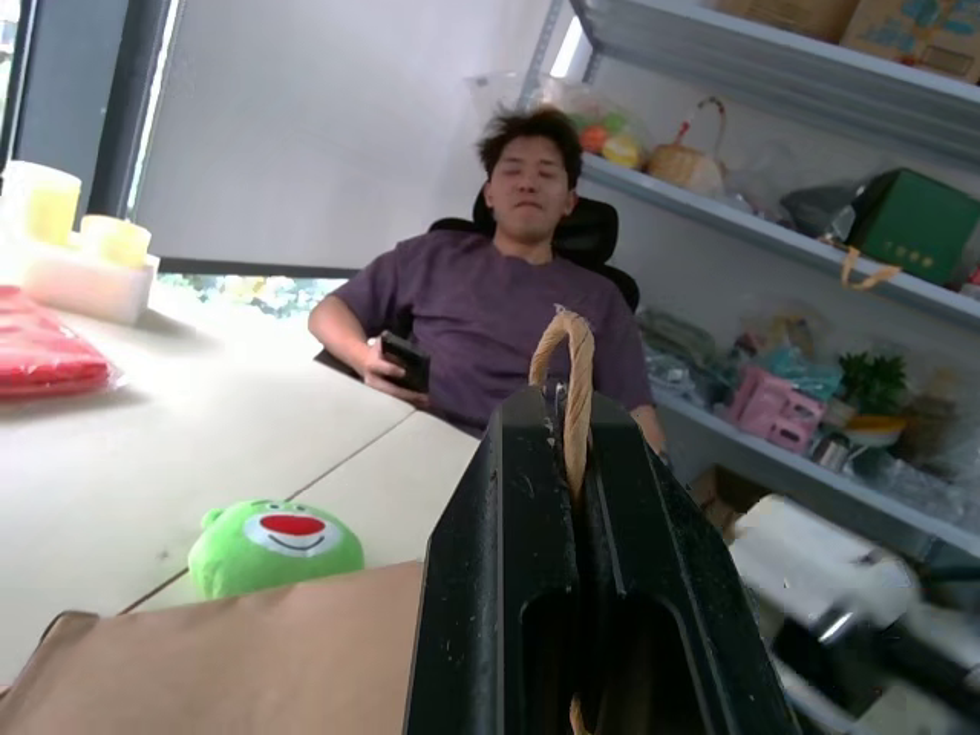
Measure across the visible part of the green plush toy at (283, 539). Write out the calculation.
Actual span ≈ 8.6 cm
Edges: (189, 559), (346, 526)
Span in pixels = √((346 - 189)² + (559 - 526)²) = 160 px
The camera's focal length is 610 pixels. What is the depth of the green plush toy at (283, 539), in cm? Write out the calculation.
Distance = focal length · actual span / span in pixels = 610 · 8.6 / 160 = 32.8 cm
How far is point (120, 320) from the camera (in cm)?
60.4
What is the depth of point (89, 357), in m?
0.466
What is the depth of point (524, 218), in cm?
112.5
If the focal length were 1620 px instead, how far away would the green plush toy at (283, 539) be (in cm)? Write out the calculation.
Distance = focal length · actual span / span in pixels = 1620 · 8.6 / 160 = 87.1 cm
